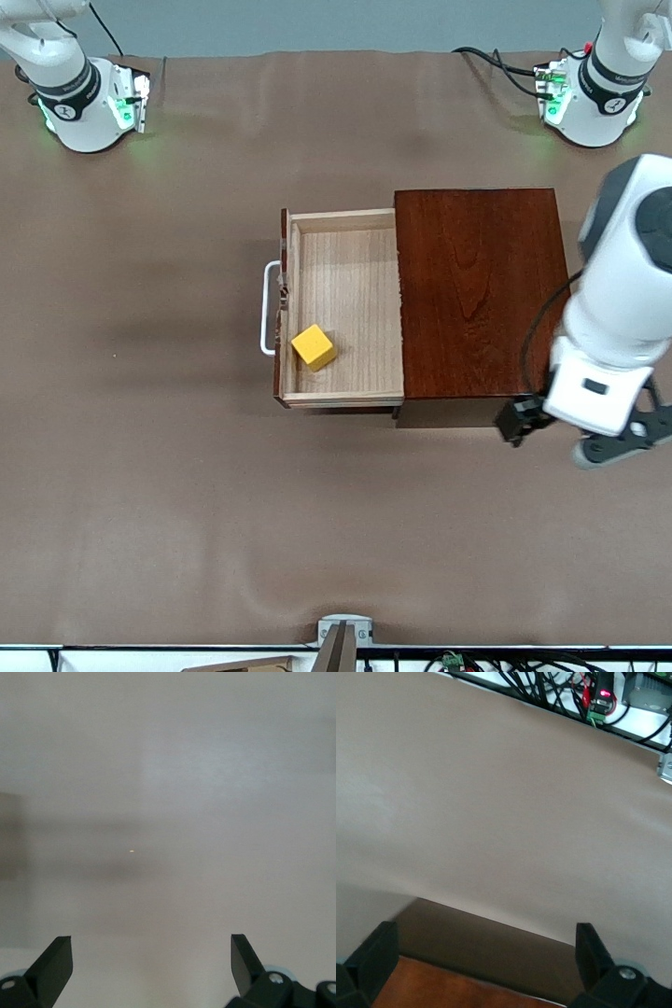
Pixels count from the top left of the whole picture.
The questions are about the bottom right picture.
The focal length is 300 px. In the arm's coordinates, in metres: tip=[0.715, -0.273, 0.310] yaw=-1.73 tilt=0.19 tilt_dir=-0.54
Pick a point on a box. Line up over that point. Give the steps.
Box: pixel (465, 996)
Spot straight below the gripper: (486, 880)
Error right in the image ~ -0.020 m
Error up in the image ~ -0.079 m
Image right, in the arm's axes = (cos(yaw), sin(yaw)) = (cos(-1.73), sin(-1.73)) = (-0.159, -0.987)
Image up, in the arm's axes = (-sin(yaw), cos(yaw)) = (0.987, -0.159)
Move = error right * image right + error up * image up = -0.020 * (-0.159, -0.987) + (-0.079) * (0.987, -0.159) = (-0.075, 0.032) m
New position = tip + move = (0.715, -0.273) + (-0.075, 0.032) = (0.640, -0.241) m
Length of the move = sqrt((-0.075)**2 + 0.032**2) = 0.082 m
Lined up already (within 0.02 m)? 0.082 >= 0.02, so no
